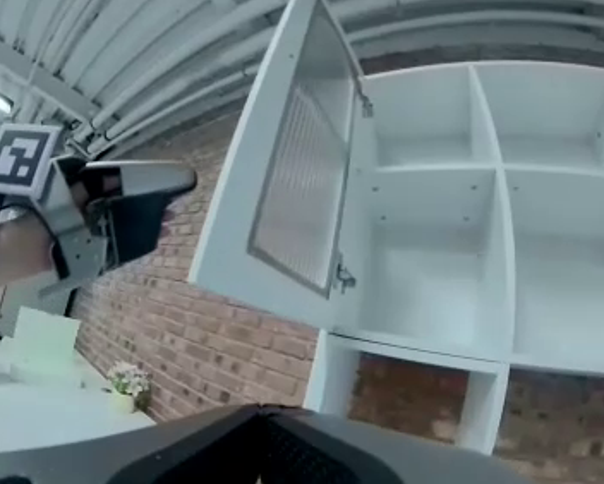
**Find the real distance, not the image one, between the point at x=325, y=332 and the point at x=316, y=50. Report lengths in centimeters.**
Around 47.8 cm

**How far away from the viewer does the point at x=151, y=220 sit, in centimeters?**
Around 23.2 cm

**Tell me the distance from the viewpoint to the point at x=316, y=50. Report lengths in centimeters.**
Around 39.9 cm

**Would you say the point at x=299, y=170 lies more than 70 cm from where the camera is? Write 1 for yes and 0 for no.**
0

